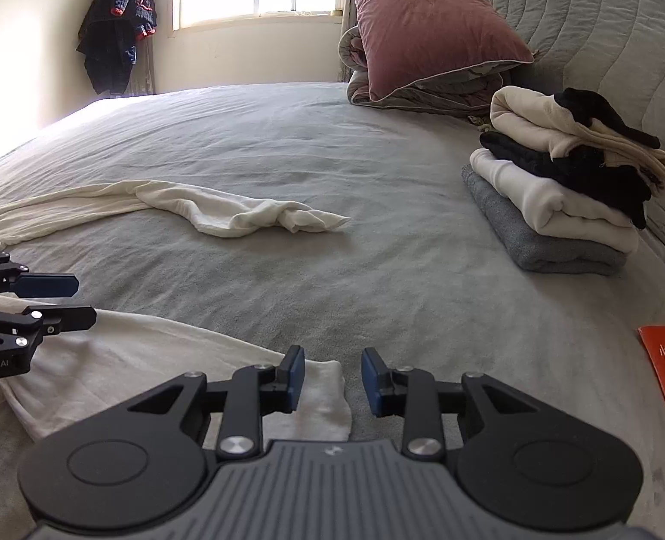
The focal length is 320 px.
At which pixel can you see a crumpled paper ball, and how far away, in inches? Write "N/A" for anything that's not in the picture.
N/A
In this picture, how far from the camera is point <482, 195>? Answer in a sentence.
Point <482, 195> sits about 13.0 inches away.
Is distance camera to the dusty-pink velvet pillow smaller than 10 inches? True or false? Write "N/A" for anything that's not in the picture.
False.
